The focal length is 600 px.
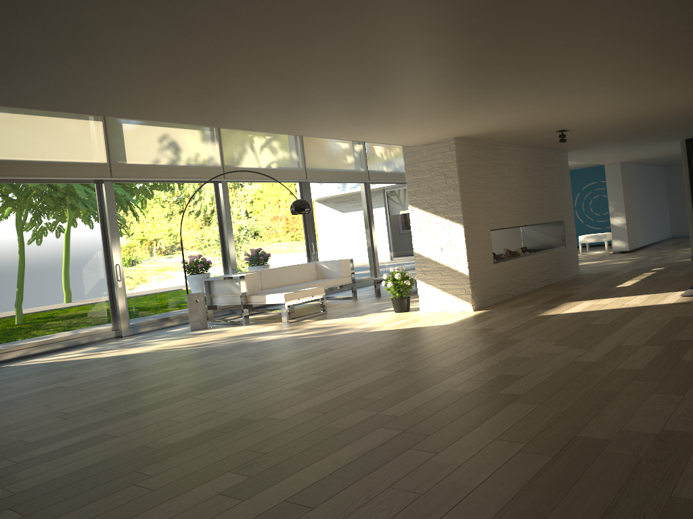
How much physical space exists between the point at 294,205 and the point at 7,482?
5.47 m

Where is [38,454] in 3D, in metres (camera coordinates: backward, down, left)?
(-3.19, 1.08, 1.64)

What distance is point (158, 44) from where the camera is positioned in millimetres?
2794

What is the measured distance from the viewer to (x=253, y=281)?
7989 millimetres

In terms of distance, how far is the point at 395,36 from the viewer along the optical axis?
3.04m

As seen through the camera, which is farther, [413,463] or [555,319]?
[555,319]

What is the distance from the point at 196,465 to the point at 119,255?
5.74 metres

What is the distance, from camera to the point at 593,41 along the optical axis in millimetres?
3535

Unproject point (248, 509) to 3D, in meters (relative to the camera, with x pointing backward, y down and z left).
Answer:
(-2.22, 0.95, 0.36)

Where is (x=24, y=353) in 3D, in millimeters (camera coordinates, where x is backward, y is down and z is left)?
(-6992, 1190, 3750)

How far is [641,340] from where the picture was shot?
14.1 ft

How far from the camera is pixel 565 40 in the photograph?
11.3ft

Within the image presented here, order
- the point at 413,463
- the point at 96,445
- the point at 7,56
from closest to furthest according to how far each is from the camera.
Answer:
the point at 413,463 → the point at 7,56 → the point at 96,445

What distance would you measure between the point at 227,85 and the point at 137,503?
2.34 meters

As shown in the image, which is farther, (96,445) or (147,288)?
(147,288)

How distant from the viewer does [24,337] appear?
704cm

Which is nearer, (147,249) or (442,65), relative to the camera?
(442,65)

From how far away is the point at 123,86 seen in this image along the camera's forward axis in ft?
11.1

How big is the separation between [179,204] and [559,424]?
23.2 ft

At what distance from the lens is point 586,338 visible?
4591 millimetres

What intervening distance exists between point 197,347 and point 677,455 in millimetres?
4975

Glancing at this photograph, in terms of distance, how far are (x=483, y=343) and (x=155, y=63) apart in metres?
3.22

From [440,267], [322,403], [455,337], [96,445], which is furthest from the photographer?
[440,267]
